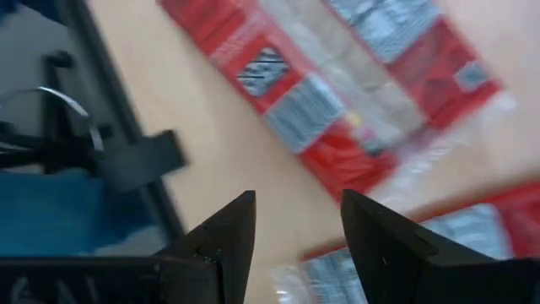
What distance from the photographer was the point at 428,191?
0.509 feet

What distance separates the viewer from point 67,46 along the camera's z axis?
0.168 metres

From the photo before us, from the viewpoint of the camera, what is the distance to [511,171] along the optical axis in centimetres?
15.0

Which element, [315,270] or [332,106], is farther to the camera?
[315,270]

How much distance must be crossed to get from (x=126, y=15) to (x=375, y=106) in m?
0.152

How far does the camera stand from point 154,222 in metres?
0.179

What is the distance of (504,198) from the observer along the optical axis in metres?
0.148

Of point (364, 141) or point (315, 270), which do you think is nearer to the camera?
point (364, 141)

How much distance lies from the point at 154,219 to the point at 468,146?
0.194m

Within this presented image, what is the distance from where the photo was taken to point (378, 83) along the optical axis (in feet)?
0.458

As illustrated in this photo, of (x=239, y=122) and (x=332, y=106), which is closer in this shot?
(x=332, y=106)

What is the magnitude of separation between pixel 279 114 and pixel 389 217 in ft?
0.271

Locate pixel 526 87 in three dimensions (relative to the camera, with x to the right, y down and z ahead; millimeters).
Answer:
(135, -35, 143)

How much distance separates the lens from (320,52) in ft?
0.456

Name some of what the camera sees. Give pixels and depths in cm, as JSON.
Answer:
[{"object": "label-up red packet", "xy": [350, 110], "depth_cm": 14.2}]

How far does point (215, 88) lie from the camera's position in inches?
6.34

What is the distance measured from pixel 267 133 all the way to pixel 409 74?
0.268 feet

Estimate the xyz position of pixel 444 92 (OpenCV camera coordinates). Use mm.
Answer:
(89, -31, 139)
